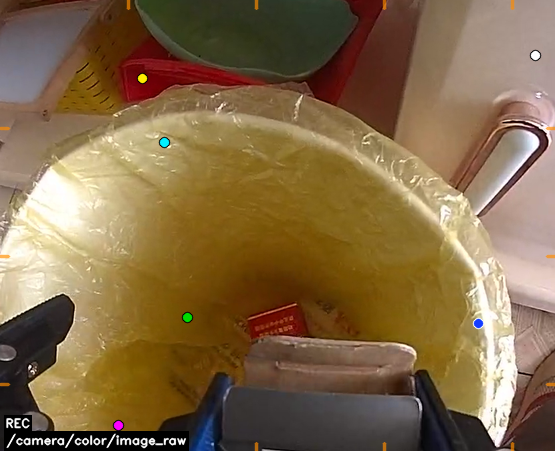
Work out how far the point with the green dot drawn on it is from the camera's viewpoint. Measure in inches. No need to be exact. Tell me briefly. Depth: 13 inches.
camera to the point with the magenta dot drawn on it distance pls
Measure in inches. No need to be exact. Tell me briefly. The camera is 10 inches from the point with the magenta dot drawn on it.
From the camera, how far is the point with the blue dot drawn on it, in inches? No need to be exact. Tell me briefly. Around 5 inches.
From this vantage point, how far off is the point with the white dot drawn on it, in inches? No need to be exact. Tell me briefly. Estimated at 5 inches.
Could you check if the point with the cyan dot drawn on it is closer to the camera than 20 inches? yes
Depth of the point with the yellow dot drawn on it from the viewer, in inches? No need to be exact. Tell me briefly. Depth: 14 inches.
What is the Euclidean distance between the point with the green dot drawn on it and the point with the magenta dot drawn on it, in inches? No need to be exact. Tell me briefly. 4 inches or so.
